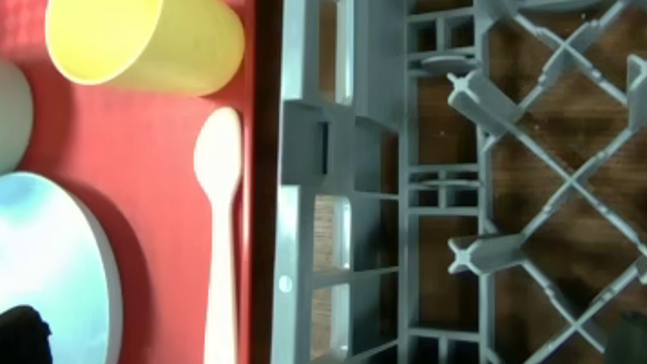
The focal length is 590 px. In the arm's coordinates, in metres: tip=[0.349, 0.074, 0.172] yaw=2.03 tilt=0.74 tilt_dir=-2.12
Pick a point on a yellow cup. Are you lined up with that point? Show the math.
Yellow cup: pixel (133, 4)
Spot straight below the gripper: (509, 271)
Error right in the picture ≈ -0.184 m
Error up in the picture ≈ 0.136 m
Picture right, in the arm's axes = (cos(yaw), sin(yaw)) = (cos(2.03), sin(2.03)) = (-0.443, 0.896)
Picture up, in the arm's axes = (-sin(yaw), cos(yaw)) = (-0.896, -0.443)
Move = error right · picture right + error up · picture up = -0.184 · (-0.443, 0.896) + 0.136 · (-0.896, -0.443) = (-0.040, -0.225) m
Goal = tip + move = (0.349, 0.074) + (-0.040, -0.225) = (0.309, -0.151) m
Distance to move = √((-0.040)² + (-0.225)²) = 0.229 m
Lined up (within 0.02 m)? 0.229 ≥ 0.02, so no
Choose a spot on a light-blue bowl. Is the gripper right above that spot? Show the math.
Light-blue bowl: pixel (24, 256)
Spot straight below the gripper: (509, 271)
Error right in the picture ≈ -0.322 m
Error up in the picture ≈ -0.003 m
Picture right, in the arm's axes = (cos(yaw), sin(yaw)) = (cos(2.03), sin(2.03)) = (-0.443, 0.896)
Picture up, in the arm's axes = (-sin(yaw), cos(yaw)) = (-0.896, -0.443)
Move = error right · picture right + error up · picture up = -0.322 · (-0.443, 0.896) + (-0.003) · (-0.896, -0.443) = (0.145, -0.287) m
Goal = tip + move = (0.349, 0.074) + (0.145, -0.287) = (0.494, -0.213) m
Distance to move = √(0.145² + (-0.287)²) = 0.322 m
Lined up (within 0.02 m)? 0.322 ≥ 0.02, so no
